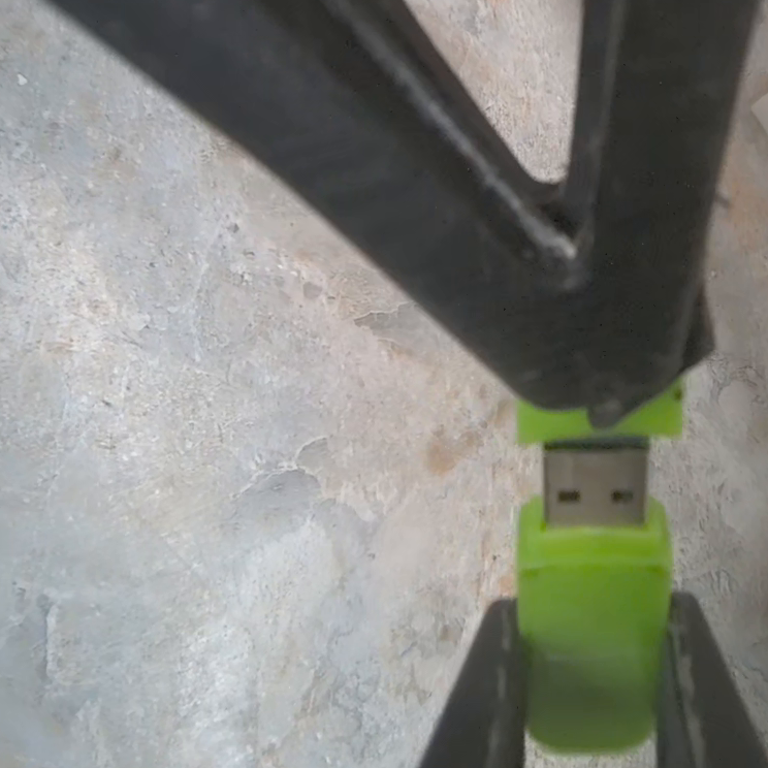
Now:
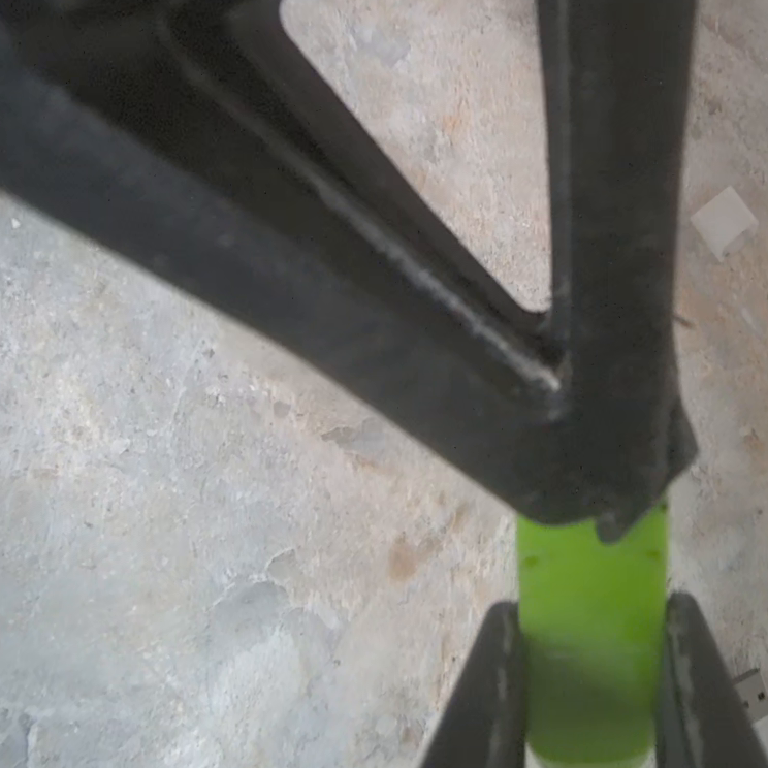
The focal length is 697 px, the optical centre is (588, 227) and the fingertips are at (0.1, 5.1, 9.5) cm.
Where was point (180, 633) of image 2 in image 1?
[205, 519]
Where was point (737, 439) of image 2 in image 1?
out of view
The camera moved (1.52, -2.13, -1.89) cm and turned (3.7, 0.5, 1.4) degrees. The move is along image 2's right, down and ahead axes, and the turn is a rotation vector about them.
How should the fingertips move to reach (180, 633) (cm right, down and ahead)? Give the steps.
Same point in image 1: (205, 519)
Lens distortion: small, but non-square pixels can throw off triangulation
Depth by eye ~ 20.3 cm
Right of the camera ~ -11.9 cm
Down from the camera ~ 11.0 cm
Offset = (right, down, depth) - fingertips = (-11.9, 11.0, 20.3) - (0.1, 5.1, 9.5) = (-12.0, 5.9, 10.8) cm
If I closed now, would that point be between the fingertips? no
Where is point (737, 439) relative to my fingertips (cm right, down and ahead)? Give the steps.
Same point in image 1: out of view, so can't triangulate
Depth by eye ~ 24.8 cm
Right of the camera ~ 5.3 cm
Down from the camera ~ 7.0 cm
Offset = (right, down, depth) - fingertips = (5.3, 7.0, 24.8) - (0.1, 5.1, 9.5) = (5.2, 1.9, 15.3) cm
If I closed now, would that point be between the fingertips? no
